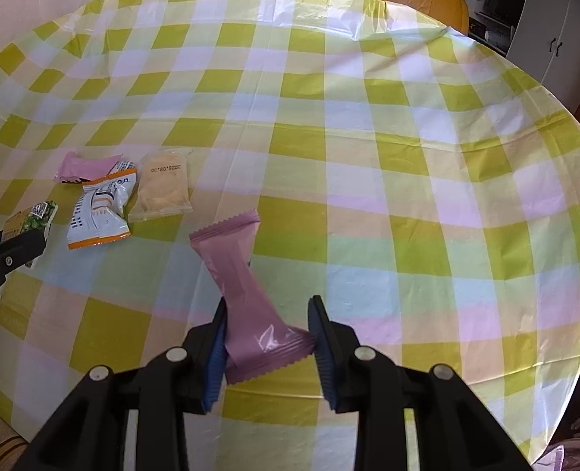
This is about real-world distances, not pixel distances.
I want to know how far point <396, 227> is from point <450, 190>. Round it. 0.09 m
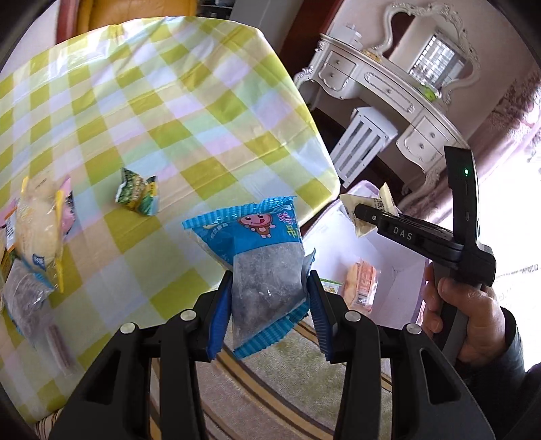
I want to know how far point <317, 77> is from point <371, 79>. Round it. 0.39 m
